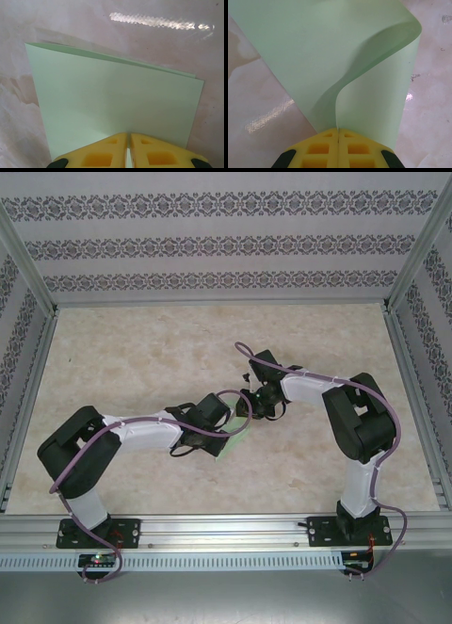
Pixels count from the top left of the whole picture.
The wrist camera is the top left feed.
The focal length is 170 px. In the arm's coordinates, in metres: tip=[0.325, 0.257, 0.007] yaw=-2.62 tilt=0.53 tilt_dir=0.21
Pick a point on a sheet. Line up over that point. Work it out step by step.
Sheet: pixel (116, 96)
Going straight down, the gripper lands at: (130, 140)
Gap right in the image ≈ -0.006 m
Gap up in the image ≈ 0.025 m
Image right, in the arm's axes = (cos(yaw), sin(yaw)) = (cos(-2.62), sin(-2.62)) = (-0.867, -0.498)
Image up, in the arm's axes = (-sin(yaw), cos(yaw)) = (0.498, -0.867)
Move = gap right × image right + gap up × image up = -0.006 × (-0.867, -0.498) + 0.025 × (0.498, -0.867) = (0.018, -0.019) m
New position = tip + move = (0.325, 0.257) + (0.018, -0.019) = (0.343, 0.238) m
Distance to move = √(0.018² + (-0.019)²) = 0.026 m
Lined up before moving (within 0.02 m)? 0.026 ≥ 0.02, so no
